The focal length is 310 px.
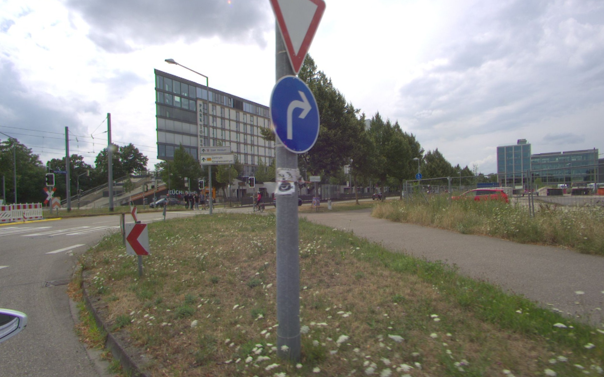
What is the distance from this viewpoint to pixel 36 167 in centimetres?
7496

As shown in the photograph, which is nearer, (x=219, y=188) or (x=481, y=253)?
(x=481, y=253)

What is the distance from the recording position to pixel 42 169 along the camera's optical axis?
77.2 meters

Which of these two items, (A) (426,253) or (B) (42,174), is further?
(B) (42,174)

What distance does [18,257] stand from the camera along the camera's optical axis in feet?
25.1

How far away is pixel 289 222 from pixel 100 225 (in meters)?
9.98

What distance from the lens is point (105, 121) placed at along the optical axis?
95.5 ft

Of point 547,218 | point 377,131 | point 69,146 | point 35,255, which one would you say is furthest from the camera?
point 377,131

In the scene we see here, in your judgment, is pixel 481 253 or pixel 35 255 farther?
pixel 35 255

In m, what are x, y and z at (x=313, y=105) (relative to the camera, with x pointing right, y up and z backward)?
(0.11, 0.72, -2.81)

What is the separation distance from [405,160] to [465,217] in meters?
35.6

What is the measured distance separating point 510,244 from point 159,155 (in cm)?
7317

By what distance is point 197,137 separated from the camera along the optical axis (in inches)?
3102

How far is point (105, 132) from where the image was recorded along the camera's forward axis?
95.4 feet

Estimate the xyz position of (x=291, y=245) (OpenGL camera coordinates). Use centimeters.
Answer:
(-28, -149, -845)

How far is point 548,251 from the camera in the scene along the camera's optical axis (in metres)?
7.08

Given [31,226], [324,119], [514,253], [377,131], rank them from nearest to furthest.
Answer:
1. [324,119]
2. [514,253]
3. [31,226]
4. [377,131]

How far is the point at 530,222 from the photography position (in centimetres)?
808

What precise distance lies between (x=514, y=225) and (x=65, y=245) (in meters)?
13.1

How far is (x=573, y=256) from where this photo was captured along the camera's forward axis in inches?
253

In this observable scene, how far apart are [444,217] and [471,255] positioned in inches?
216

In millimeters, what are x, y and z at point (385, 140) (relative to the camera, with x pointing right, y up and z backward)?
(12592, 6824, -46670)

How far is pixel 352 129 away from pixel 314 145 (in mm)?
25437
